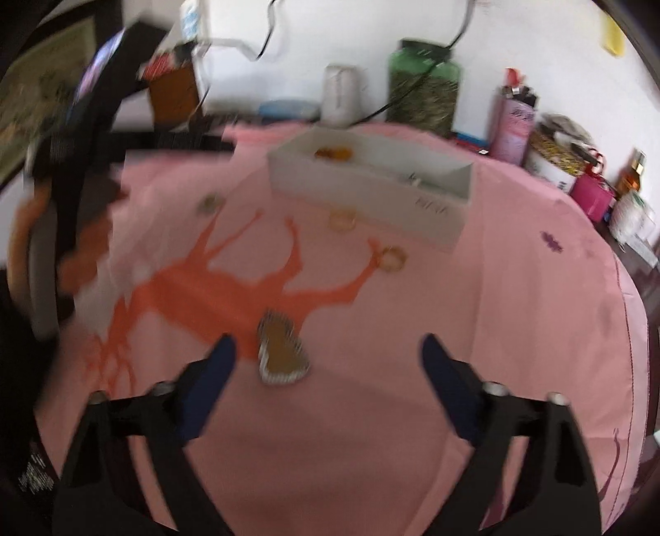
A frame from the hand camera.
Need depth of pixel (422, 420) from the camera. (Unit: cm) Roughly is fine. 11cm
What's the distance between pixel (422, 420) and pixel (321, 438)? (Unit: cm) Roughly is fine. 6cm
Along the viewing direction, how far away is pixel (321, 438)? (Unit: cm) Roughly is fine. 11cm
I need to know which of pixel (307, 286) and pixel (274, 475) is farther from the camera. pixel (307, 286)
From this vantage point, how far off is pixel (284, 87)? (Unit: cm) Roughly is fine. 45cm
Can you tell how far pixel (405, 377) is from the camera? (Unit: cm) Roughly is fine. 13cm
